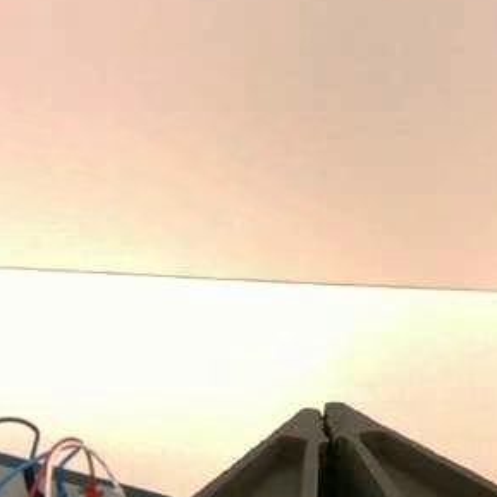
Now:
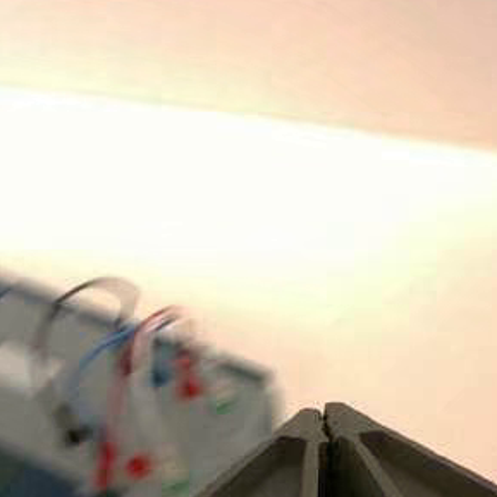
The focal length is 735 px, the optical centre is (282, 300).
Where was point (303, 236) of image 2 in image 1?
[205, 375]
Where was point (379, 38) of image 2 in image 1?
[261, 195]
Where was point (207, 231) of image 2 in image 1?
[113, 377]
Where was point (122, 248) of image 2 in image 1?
[32, 399]
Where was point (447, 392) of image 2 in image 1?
out of view
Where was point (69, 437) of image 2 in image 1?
out of view
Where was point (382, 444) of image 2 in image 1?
on the gripper
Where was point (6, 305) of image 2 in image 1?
out of view
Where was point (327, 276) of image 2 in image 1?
[229, 409]
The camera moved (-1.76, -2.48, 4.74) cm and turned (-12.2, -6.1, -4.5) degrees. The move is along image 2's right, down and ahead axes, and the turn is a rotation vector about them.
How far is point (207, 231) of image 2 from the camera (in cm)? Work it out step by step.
In image 1: (113, 377)
Lens distortion: small
Corrected for the turn = (113, 377) rotated by (12.2, 6.1, 4.5) degrees = (194, 210)
Disparity in y = 210 - 231 = -21 px
Pixels from centre = 210 - 300 = -90 px
Depth = (focal length · move down - pixels from centre · move ahead) / disparity = (735 · (-2.48) - (-90) · 4.74) / (-21) = (-1822.8 - (-426.6)) / (-21) = -1396.2 / (-21) = 66.5 cm
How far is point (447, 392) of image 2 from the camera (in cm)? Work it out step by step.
In image 1: out of view, so can't triangulate
Depth by eye ≈ 53.5 cm
